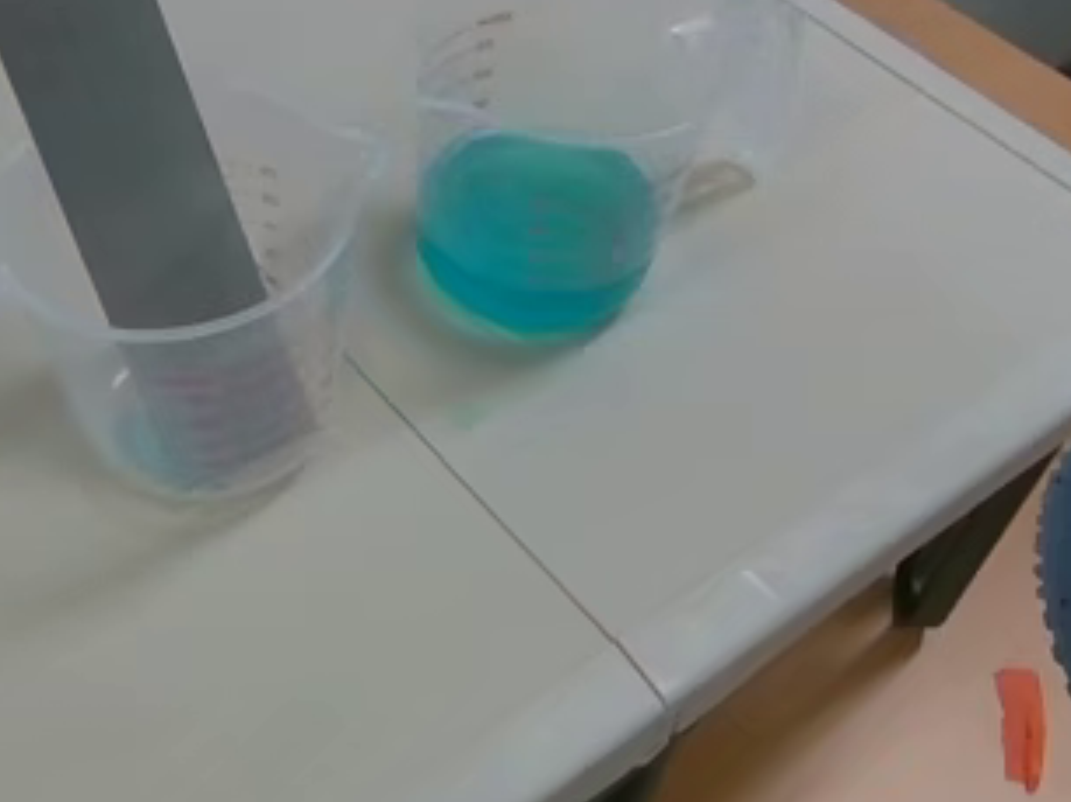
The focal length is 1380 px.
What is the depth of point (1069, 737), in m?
0.606
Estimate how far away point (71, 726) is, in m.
0.354
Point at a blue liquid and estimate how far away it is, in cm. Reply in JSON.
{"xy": [537, 229], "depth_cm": 40.9}
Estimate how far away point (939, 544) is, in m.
0.563
